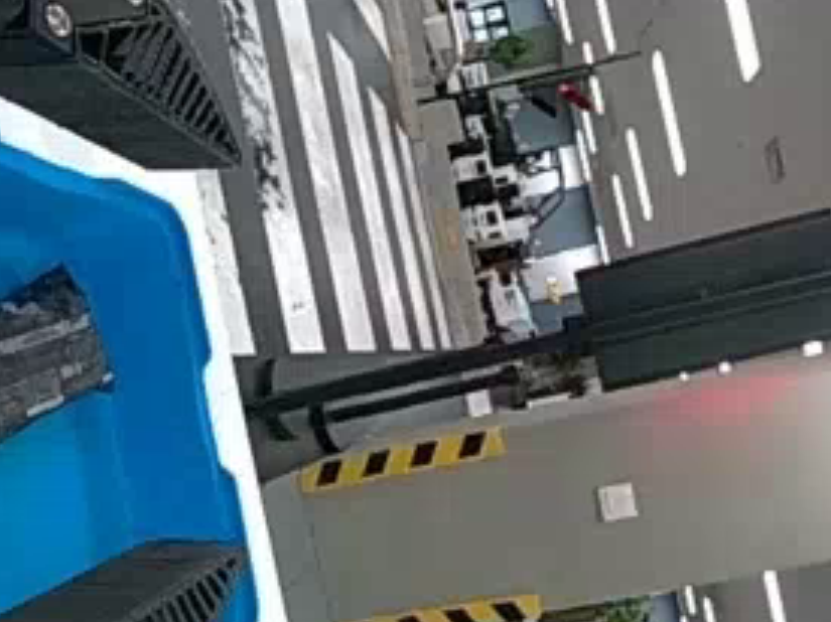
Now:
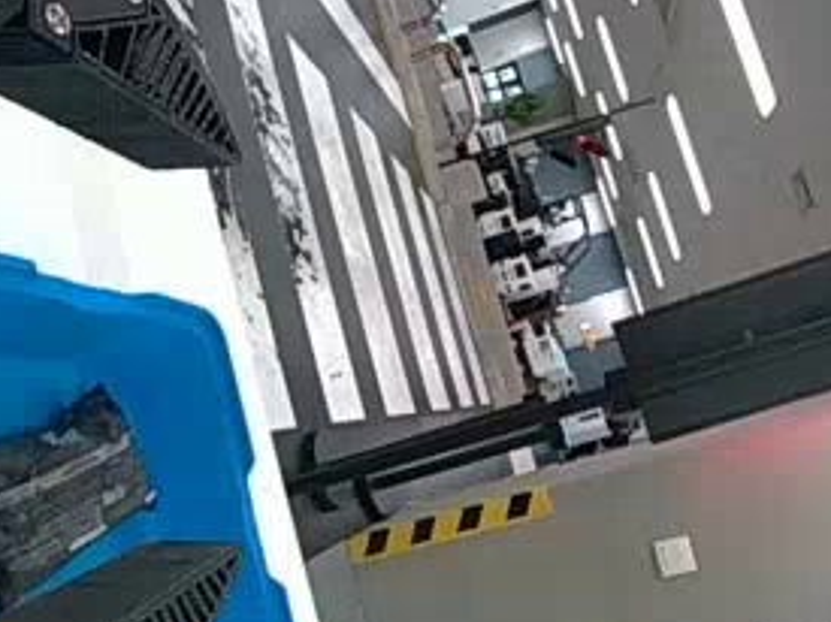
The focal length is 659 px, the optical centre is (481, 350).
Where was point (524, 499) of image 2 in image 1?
[477, 439]
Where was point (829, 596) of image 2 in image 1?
[760, 547]
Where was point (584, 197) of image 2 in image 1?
[562, 149]
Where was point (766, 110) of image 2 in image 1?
[749, 73]
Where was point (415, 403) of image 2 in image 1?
[376, 339]
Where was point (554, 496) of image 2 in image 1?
[506, 438]
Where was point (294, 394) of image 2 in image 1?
[254, 320]
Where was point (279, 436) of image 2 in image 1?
[238, 360]
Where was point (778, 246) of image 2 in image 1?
[746, 213]
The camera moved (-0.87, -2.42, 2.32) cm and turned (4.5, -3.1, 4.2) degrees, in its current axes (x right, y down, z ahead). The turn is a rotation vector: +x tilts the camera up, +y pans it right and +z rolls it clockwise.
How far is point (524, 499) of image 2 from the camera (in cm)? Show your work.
In image 1: (477, 439)
Lens distortion: small
Corrected for the turn = (477, 439) rotated by (-4.5, 3.1, -4.2) degrees = (521, 491)
Parallax in y = 491 - 499 = -8 px, too small to triangulate
Depth ~ 241.7 cm
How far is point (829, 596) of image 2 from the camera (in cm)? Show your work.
In image 1: (760, 547)
Lens distortion: small
Corrected for the turn = (760, 547) rotated by (-4.5, 3.1, -4.2) degrees = (828, 587)
Parallax in y = 587 - 596 = -9 px, too small to triangulate
Depth ~ 221.8 cm
